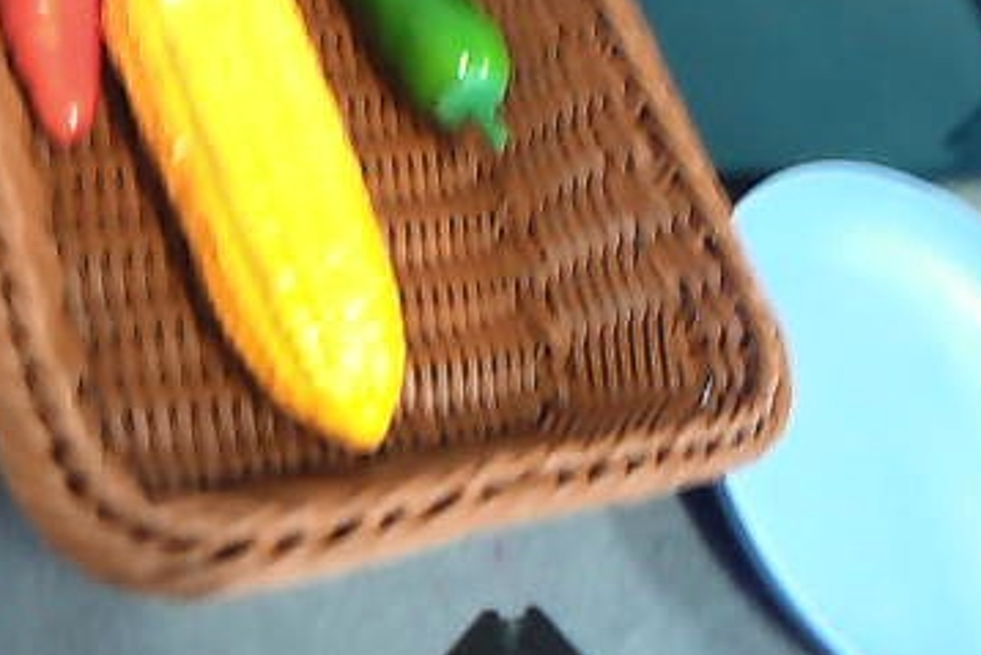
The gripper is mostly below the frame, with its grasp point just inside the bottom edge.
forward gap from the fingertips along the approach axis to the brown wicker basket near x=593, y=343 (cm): 23
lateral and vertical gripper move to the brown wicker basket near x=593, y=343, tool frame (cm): 2 right; 5 down
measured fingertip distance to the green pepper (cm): 26
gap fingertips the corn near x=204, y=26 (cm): 22
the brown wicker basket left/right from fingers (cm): 2 right
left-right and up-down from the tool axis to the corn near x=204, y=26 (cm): 7 left; 4 up
